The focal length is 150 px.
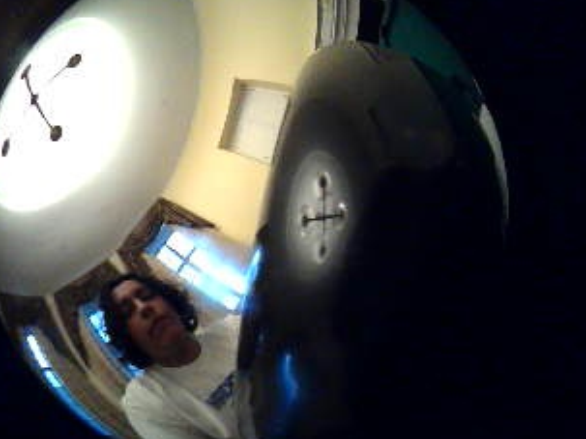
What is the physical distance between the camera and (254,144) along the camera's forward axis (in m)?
2.518

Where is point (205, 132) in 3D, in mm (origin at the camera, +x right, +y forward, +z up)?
(-1662, 2357, 1781)

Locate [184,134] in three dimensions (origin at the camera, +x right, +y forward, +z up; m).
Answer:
(-2.181, 2.283, 1.825)

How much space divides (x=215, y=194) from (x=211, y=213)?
0.373 m

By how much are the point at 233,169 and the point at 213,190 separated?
54.5 cm

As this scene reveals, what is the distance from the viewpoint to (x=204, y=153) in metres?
2.433

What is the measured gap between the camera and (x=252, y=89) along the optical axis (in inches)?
82.79

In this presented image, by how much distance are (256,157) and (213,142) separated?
0.934 metres

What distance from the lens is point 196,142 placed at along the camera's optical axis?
2.394m

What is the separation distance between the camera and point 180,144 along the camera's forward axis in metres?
2.307

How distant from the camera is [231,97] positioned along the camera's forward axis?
2.018 m

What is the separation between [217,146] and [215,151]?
12.2cm

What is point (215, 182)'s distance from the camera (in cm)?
246.9

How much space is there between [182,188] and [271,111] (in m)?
2.298

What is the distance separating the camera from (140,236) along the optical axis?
6.049 feet

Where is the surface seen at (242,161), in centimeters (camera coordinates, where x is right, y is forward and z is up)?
(-88.2, 250.6, 107.3)

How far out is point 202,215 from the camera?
2426 millimetres

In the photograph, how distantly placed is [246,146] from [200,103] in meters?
1.465
